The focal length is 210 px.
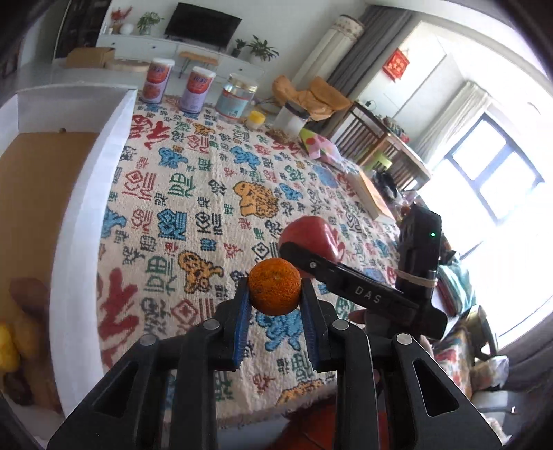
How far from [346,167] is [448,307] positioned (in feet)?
2.86

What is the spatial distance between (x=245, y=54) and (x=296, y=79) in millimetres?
767

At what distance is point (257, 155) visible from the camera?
496 millimetres

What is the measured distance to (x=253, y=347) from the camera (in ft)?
0.76

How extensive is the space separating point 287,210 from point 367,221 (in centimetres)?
31.0

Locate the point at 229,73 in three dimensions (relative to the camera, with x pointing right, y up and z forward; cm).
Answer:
(-57.3, 200.5, 218.3)

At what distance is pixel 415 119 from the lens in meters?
2.42

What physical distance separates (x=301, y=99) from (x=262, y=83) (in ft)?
2.71

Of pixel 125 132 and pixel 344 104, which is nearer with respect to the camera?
pixel 125 132

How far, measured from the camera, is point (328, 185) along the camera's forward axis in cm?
59.0

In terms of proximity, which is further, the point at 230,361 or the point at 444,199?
the point at 444,199

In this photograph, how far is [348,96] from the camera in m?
2.17

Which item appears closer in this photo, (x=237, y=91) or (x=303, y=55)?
(x=237, y=91)

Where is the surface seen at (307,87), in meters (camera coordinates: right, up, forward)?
(0.439, 1.857, 2.344)

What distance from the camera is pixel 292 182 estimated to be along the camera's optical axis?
49.9 centimetres

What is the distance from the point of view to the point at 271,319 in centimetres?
26.7

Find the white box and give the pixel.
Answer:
(86,208)

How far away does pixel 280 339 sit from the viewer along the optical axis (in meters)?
0.25
